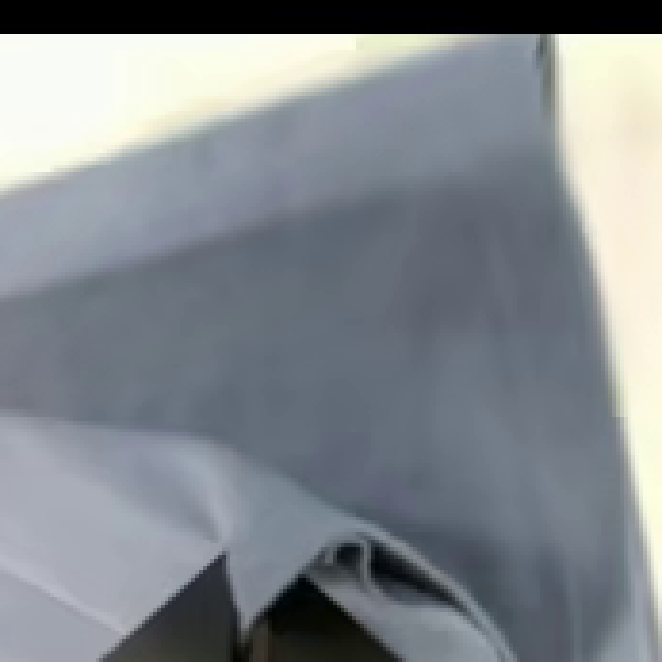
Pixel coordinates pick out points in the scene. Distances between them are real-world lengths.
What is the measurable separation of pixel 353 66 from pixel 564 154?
5.3cm

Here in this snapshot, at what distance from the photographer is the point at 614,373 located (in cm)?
19.7

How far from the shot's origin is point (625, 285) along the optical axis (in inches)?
7.53

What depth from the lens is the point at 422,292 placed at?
21.5 cm

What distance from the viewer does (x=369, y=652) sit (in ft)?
0.429

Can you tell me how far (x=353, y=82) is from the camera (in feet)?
0.698

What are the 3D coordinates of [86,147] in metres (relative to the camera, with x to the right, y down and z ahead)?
(-0.074, -0.056, 0.264)

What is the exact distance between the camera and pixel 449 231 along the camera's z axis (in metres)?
0.210

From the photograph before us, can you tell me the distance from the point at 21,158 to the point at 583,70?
0.577 feet

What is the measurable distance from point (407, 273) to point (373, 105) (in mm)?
40

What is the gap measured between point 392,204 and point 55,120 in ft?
0.391

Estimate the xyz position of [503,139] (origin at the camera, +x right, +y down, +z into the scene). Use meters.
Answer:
(0.037, -0.041, 0.200)

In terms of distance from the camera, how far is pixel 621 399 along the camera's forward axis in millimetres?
197

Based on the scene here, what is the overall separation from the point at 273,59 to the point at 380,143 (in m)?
0.037

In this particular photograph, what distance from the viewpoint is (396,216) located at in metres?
0.215

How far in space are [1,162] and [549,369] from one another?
0.188m

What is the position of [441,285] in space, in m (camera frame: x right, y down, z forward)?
(0.026, -0.011, 0.213)

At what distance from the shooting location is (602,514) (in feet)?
0.670
